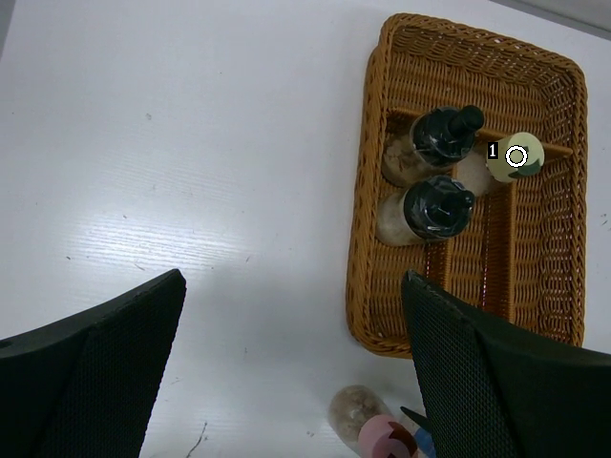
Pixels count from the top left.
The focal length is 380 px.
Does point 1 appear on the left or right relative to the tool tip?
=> Right
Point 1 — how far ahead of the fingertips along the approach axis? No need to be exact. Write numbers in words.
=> Twenty-three centimetres
